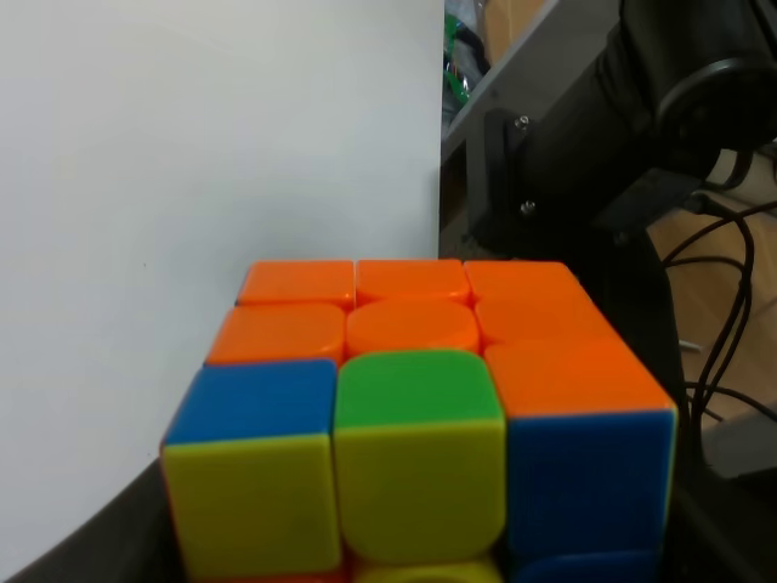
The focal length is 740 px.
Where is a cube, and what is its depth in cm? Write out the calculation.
Position in the image: (419, 422)
Edge pixels: (335, 461), (504, 453)
Size in pixels = √((504 − 335)² + (461 − 453)²) = 169 px
Physical size ≈ 1.8 cm
Distance from the camera = focal length × physical size / size in pixels = 740 × 1.8 / 169 = 7.9 cm
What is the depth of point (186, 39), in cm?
48.3
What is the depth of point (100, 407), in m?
0.352
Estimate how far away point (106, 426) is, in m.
0.349
